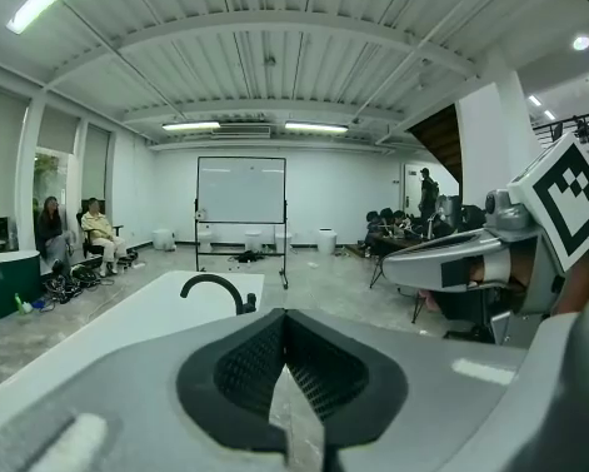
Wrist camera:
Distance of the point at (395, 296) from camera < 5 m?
yes
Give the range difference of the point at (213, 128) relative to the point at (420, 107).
Relative to the point at (420, 107), the point at (213, 128) is further back by 0.99 m.
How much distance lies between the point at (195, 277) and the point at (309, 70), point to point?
The segment joining the point at (195, 277) and the point at (309, 70) has a length of 2.66 m.
